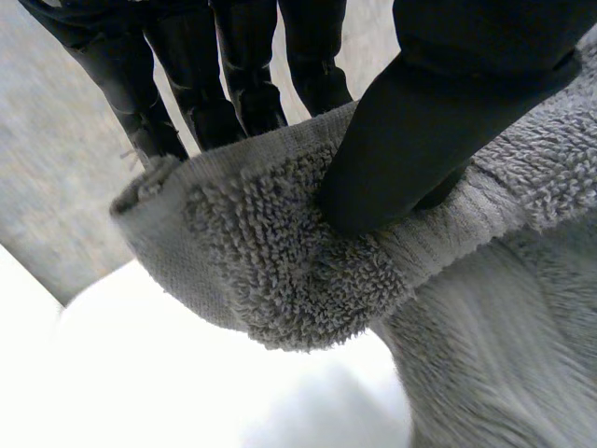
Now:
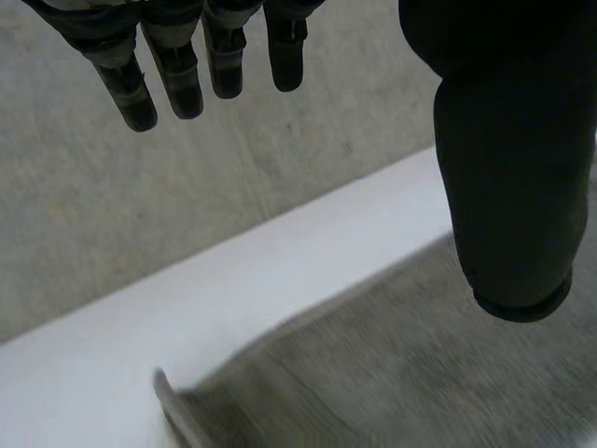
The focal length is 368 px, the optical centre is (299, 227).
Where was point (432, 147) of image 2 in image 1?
hidden
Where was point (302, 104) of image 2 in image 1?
[345, 28]
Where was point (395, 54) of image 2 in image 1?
out of view
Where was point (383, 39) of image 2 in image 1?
out of view
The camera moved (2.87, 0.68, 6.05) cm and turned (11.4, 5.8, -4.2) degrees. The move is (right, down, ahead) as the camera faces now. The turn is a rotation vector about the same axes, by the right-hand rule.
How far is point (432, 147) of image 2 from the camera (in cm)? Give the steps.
Same point in image 1: hidden, so can't triangulate
Depth: about 84.7 cm
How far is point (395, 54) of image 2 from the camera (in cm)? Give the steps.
Same point in image 1: out of view, so can't triangulate
Depth: about 77.1 cm
